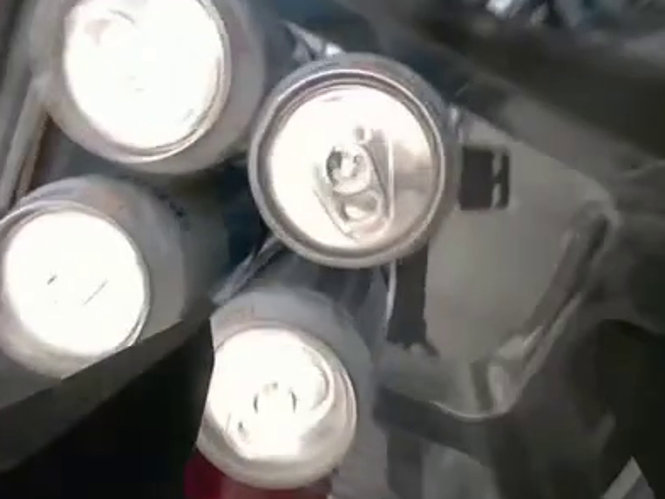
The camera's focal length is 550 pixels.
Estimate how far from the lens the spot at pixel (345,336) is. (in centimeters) 17.0 centimeters.
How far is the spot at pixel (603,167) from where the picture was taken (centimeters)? It's 25.4 centimeters away.
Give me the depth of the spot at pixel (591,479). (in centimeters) Approximately 29.1 centimeters.
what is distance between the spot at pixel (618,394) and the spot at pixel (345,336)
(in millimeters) It comes to 88 millimeters.
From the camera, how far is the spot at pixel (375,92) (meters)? Close to 0.142 meters.
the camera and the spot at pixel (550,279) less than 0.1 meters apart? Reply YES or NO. NO
